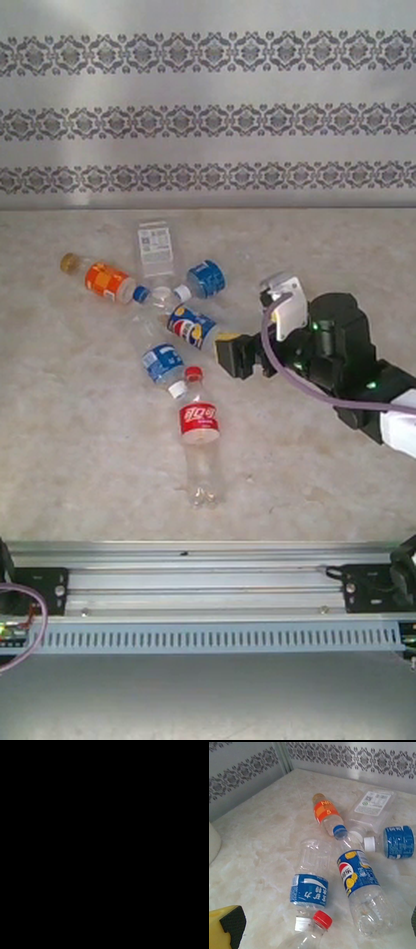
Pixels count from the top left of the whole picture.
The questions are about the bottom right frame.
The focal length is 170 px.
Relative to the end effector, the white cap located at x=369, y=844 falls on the right.
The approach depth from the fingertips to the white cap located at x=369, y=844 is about 0.240m.
